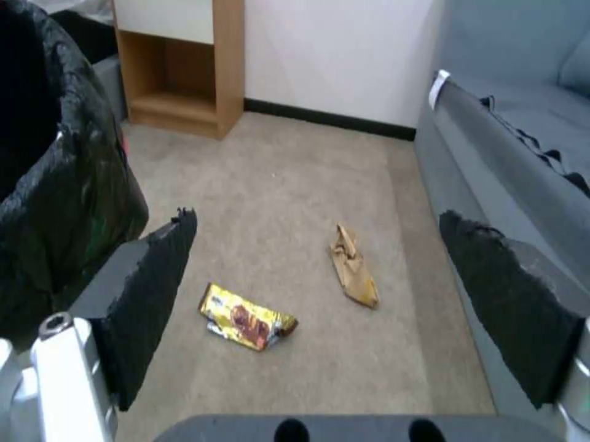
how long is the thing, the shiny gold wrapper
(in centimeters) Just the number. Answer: 17.8
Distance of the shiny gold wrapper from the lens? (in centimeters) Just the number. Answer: 59.9
